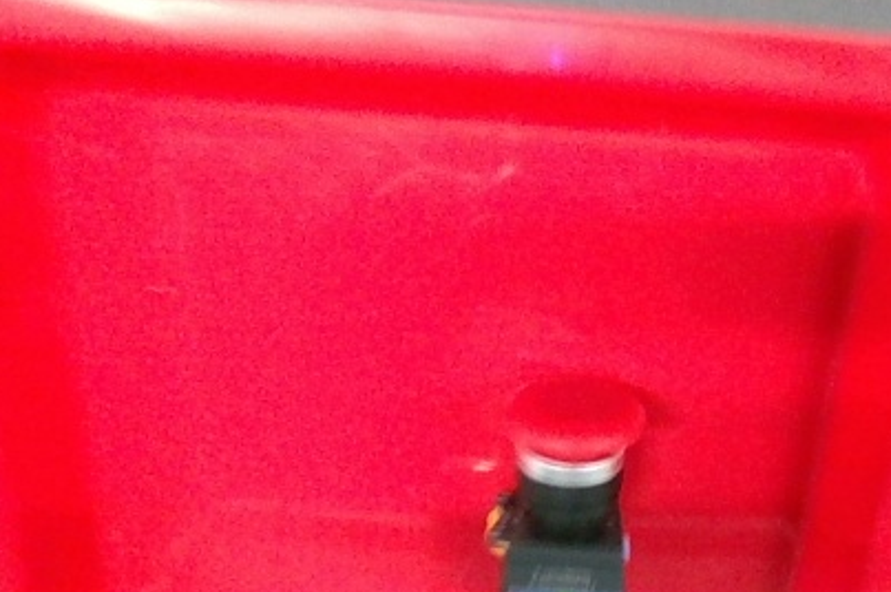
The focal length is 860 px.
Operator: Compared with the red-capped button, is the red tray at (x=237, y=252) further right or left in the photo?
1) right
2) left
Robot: 2)
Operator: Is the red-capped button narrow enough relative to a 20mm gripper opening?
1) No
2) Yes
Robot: 1)
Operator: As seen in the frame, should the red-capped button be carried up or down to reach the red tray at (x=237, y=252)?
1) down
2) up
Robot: 2)
